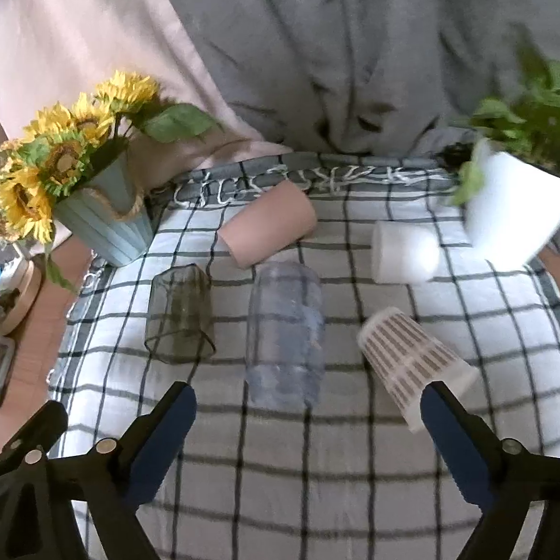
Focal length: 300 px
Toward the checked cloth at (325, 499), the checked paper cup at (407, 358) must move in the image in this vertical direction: down.
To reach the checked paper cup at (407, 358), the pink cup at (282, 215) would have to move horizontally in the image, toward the right.
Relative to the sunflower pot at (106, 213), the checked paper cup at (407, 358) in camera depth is closer.
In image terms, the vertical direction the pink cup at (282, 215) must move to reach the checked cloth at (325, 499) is down.
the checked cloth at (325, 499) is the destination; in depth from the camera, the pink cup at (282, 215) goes closer
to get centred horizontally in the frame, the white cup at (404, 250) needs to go left.
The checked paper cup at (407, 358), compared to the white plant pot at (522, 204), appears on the left side in the image.
